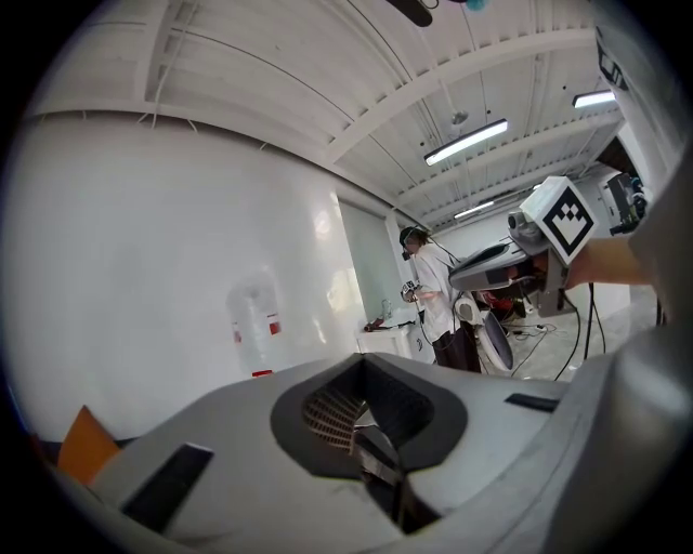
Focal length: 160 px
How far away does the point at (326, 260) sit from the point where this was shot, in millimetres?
1411 millimetres
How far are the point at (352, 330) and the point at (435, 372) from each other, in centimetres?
141.9 centimetres
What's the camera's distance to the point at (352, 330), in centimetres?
140.6 centimetres
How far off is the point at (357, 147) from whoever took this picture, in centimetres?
163.4 centimetres
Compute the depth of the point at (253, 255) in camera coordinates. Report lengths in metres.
0.942 metres
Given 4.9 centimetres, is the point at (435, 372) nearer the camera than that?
no
